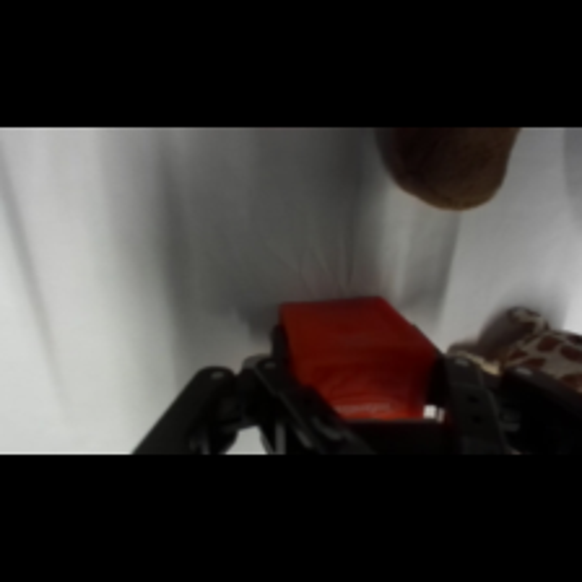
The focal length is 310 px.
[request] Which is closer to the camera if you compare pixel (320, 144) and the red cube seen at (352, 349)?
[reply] the red cube seen at (352, 349)
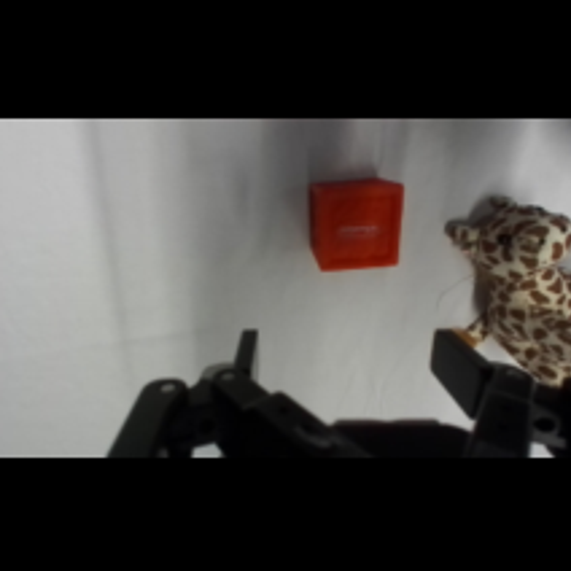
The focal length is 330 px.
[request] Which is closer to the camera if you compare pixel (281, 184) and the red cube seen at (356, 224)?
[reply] the red cube seen at (356, 224)
